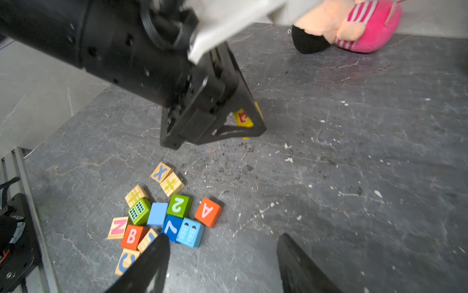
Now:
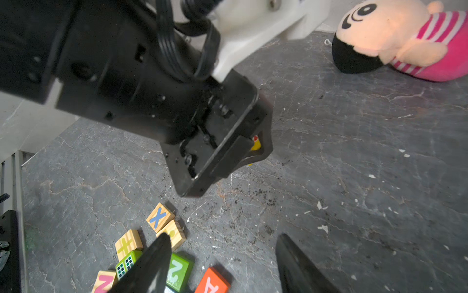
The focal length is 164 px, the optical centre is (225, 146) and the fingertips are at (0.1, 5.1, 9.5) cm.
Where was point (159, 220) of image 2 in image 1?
[162, 174]
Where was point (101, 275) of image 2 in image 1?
[116, 220]
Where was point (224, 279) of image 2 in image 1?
[217, 203]
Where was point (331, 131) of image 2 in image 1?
[294, 95]
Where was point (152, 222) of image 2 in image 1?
[155, 176]
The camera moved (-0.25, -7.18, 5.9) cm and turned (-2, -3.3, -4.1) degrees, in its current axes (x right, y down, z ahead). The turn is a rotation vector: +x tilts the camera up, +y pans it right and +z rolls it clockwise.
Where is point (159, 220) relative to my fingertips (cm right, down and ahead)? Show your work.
Same point in image 1: (162, 174)
Lens distortion: small
Corrected for the turn = (162, 174) rotated by (2, 3.3, 4.1) degrees = (171, 164)
Disparity in y = 164 − 220 = -56 px
Pixels from centre = 164 − 146 = 18 px
Depth = (focal length × move down − pixels from centre × move ahead) / disparity = (164 × (-7.18) − 18 × 5.9) / (-56) = (-1177.52 − 106.2) / (-56) = -1283.72 / (-56) = 22.9 cm
Right of the camera ≈ -9.2 cm
Down from the camera ≈ 9.6 cm
Offset = (right, down, depth) − fingertips = (-9.2, 9.6, 22.9) − (0.1, 5.1, 9.5) = (-9.3, 4.5, 13.4) cm
Is that point where the fingertips would close? no
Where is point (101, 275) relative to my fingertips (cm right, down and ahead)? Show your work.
Same point in image 1: (116, 220)
Lens distortion: small
Corrected for the turn = (116, 220) rotated by (2, 3.3, 4.1) degrees = (126, 204)
Disparity in y = 204 − 275 = -71 px
Pixels from centre = 204 − 146 = 58 px
Depth = (focal length × move down − pixels from centre × move ahead) / disparity = (164 × (-7.18) − 58 × 5.9) / (-71) = (-1177.52 − 342.2) / (-71) = -1519.72 / (-71) = 21.4 cm
Right of the camera ≈ -16.2 cm
Down from the camera ≈ 15.7 cm
Offset = (right, down, depth) − fingertips = (-16.2, 15.7, 21.4) − (0.1, 5.1, 9.5) = (-16.3, 10.6, 11.9) cm
Is that point where the fingertips would close? no
